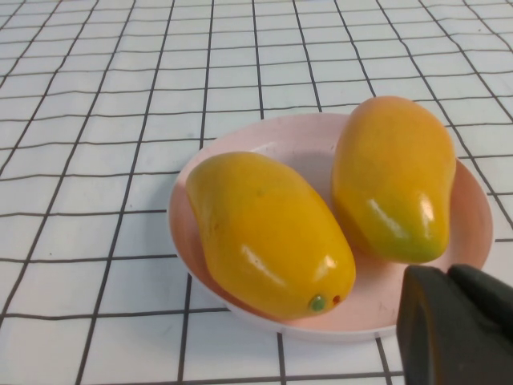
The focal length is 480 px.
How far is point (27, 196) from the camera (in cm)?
33.4
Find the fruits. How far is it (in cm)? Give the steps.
Location: (268, 233)
Endpoints: (203, 252), (333, 217)
Apparent size = sqrt((333 - 203)^2 + (252 - 217)^2) = 135 px
Real size ≈ 6.4 cm
Distance from the camera = focal length * real size / apparent size = 480 * 6.4 / 135 = 22.8 cm
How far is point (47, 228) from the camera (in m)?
0.31
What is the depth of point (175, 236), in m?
0.27
